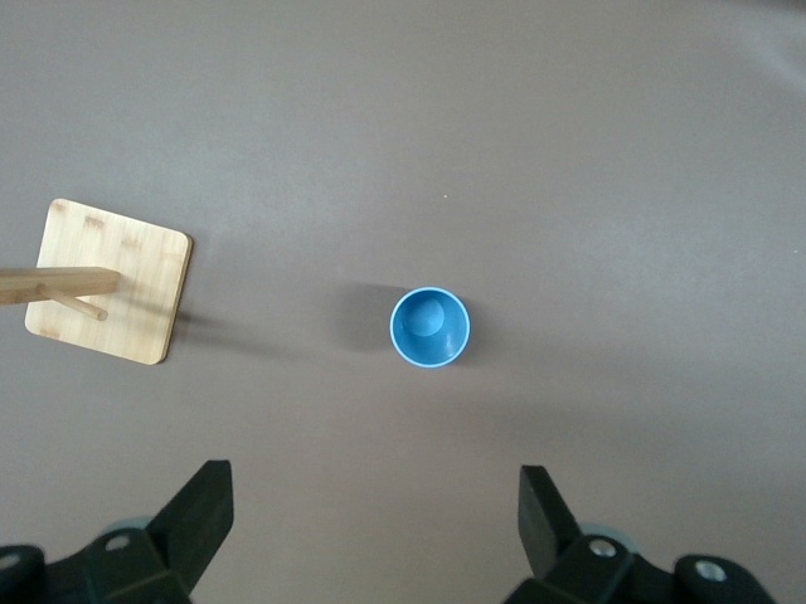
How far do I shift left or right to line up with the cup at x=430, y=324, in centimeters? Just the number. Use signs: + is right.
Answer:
3.7
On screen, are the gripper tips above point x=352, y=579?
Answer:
yes
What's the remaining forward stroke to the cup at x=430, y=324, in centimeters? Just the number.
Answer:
41.9
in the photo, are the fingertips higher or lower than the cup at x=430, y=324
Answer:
lower
